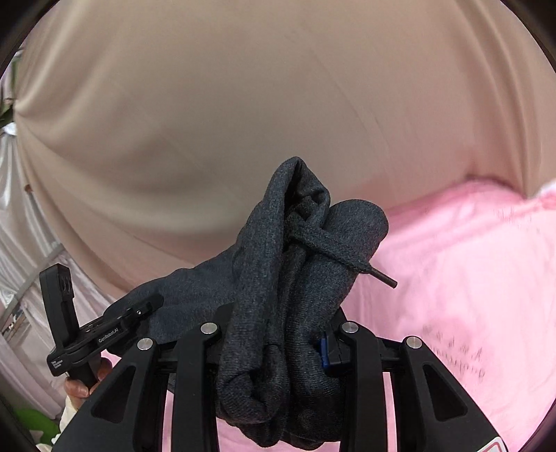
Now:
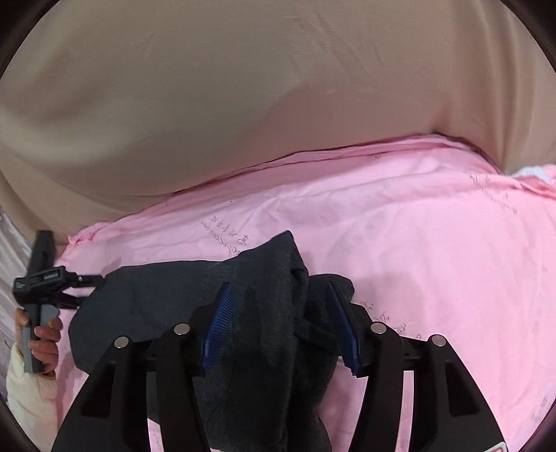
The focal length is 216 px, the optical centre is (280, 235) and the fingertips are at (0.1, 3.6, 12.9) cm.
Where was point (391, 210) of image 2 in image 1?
[440, 257]
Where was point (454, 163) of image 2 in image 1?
[485, 202]
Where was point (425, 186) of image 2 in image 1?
[464, 231]
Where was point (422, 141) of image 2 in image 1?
[459, 189]
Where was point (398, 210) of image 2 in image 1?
[446, 255]
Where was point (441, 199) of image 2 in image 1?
[476, 239]
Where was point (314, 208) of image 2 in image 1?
[385, 263]
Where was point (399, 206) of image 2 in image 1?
[446, 252]
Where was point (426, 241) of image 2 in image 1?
[466, 275]
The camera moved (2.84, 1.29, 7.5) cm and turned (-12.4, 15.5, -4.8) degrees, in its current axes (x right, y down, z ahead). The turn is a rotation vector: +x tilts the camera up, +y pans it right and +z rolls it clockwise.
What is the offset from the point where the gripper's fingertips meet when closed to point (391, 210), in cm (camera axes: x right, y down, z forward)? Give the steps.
In image 1: (440, 257)
Lens distortion: too large to triangulate
Estimated depth ≈ 18.6 cm
Right of the camera ≈ 10.6 cm
Down from the camera ≈ -2.3 cm
Offset = (right, down, depth) - fingertips = (10.6, -2.3, 18.6) - (0.1, 3.6, 12.9) = (10.5, -5.9, 5.7) cm
Between the fingers? no
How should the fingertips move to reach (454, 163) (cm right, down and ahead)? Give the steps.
In image 1: (485, 202)
Lens distortion: too large to triangulate
Estimated depth ≈ 18.0 cm
Right of the camera ≈ 20.4 cm
Down from the camera ≈ -8.4 cm
Offset = (right, down, depth) - fingertips = (20.4, -8.4, 18.0) - (0.1, 3.6, 12.9) = (20.3, -12.0, 5.1) cm
Between the fingers? no
